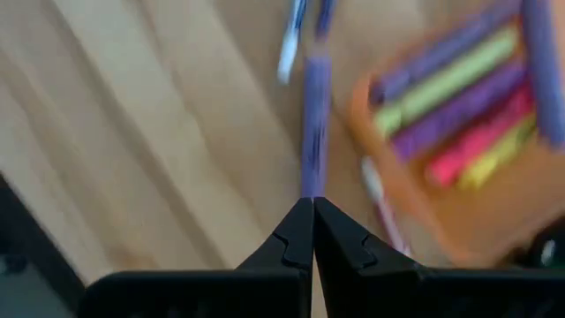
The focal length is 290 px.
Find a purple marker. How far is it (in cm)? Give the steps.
Position in the image: (444, 122)
Endpoints: (397, 152), (525, 68)
Size in the image = √((525 - 397)² + (152 - 68)²) = 153 px
True size ≈ 11.9 cm
Distance = focal length · true size / size in the image = 290 · 11.9 / 153 = 22.6 cm
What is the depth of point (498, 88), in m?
0.217
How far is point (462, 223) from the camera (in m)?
0.236
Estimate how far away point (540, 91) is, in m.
0.217
